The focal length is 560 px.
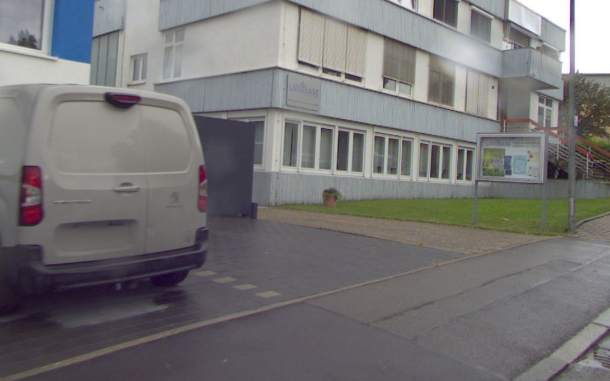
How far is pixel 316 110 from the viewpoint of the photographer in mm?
17785

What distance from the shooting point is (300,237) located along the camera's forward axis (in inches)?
338

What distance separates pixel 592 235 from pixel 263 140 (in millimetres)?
9257

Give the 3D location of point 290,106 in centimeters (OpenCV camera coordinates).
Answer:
(-44, -248, 1694)

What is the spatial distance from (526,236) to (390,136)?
10.9 meters

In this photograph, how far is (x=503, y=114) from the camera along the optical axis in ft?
103

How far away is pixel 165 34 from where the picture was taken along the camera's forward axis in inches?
826

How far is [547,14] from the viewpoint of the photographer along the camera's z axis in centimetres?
3101

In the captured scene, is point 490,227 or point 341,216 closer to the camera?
point 490,227

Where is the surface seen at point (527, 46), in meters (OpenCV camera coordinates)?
(10.34, -6.50, 26.90)

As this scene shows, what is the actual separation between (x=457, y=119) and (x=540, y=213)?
10.3 m

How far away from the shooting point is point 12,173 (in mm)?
3795

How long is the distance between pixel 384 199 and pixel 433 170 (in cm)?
690

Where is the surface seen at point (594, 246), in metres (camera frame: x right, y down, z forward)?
(4.64, 0.85, 9.64)

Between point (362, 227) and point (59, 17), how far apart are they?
20.7ft

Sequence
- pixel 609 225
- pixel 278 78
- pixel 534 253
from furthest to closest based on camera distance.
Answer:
pixel 278 78, pixel 609 225, pixel 534 253

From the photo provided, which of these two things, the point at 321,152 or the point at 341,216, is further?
the point at 321,152

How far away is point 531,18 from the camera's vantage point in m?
29.2

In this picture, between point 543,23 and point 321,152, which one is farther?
point 543,23

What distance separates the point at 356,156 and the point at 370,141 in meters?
0.73

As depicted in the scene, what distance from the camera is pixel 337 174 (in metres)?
18.9

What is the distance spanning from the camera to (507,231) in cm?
1139

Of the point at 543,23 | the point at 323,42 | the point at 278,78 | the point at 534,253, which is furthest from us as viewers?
the point at 543,23
